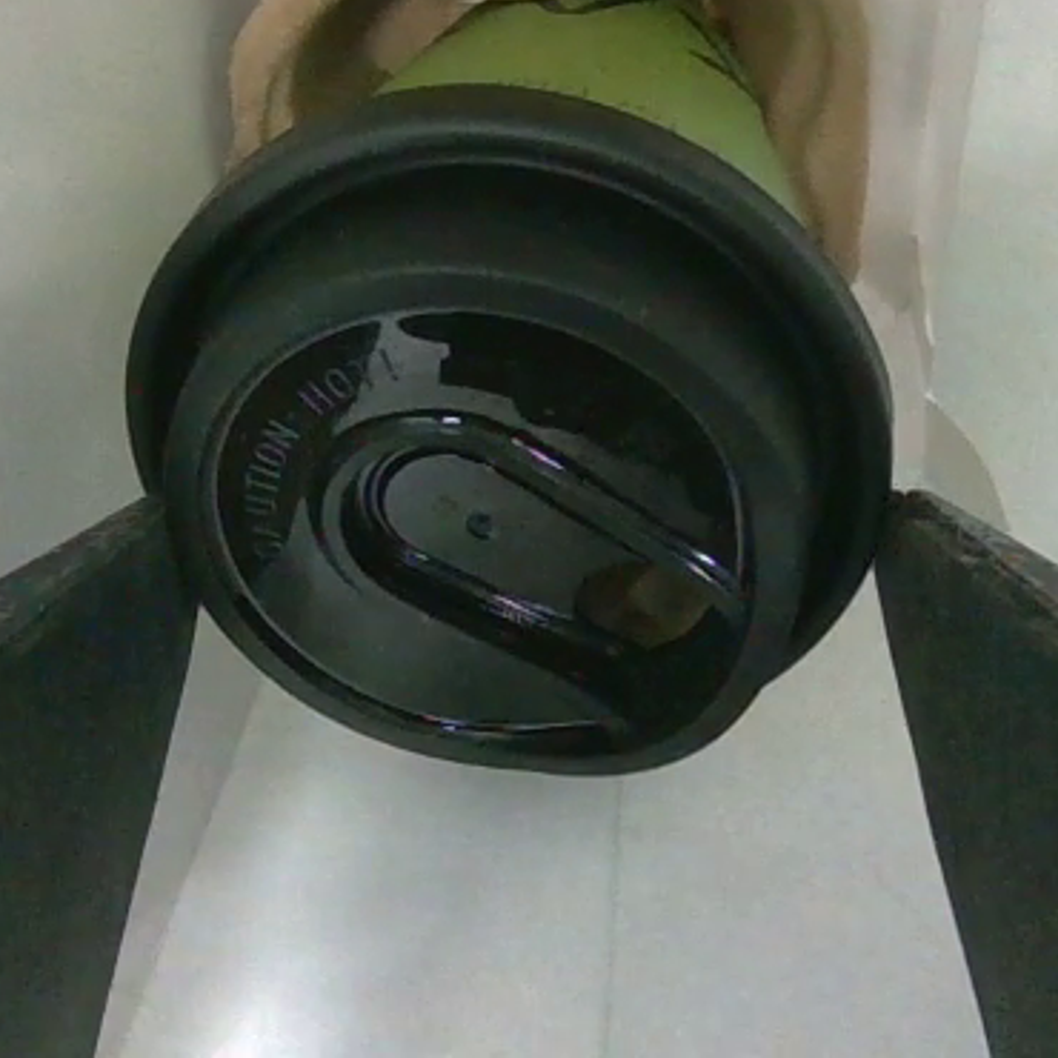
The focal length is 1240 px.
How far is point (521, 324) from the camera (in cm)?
12.1
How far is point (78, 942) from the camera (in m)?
0.111
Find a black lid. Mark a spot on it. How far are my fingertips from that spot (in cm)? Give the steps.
Where the fingertips would meet: pixel (535, 515), depth ≈ 15.0 cm
Black lid: pixel (507, 401), depth ≈ 12.5 cm
Forward = object depth - fingertip depth = 12.5 - 15.0 = -2.5 cm
Right of the fingertips ≈ -0.3 cm
Down from the fingertips ≈ -1.4 cm
Straight-line distance = √(forward² + right² + down²) = √((-2.5)² + (-0.3)² + (-1.4)²) = 2.9 cm
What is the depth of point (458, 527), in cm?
13.5
